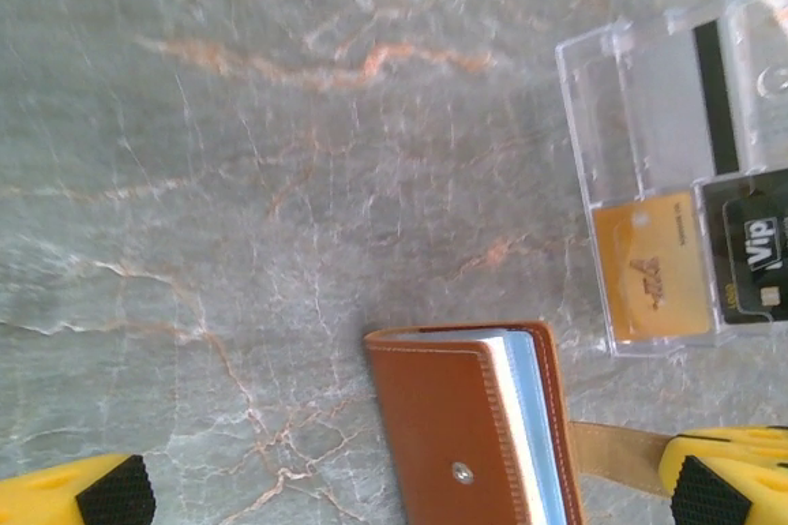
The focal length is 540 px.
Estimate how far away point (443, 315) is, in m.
0.263
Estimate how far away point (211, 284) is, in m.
0.196
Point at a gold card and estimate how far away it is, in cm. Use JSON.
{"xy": [649, 237], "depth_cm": 32.5}
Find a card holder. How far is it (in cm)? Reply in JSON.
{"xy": [443, 412], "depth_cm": 20.3}
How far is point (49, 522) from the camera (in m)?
0.069
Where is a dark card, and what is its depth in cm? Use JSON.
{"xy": [764, 214], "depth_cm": 31.6}
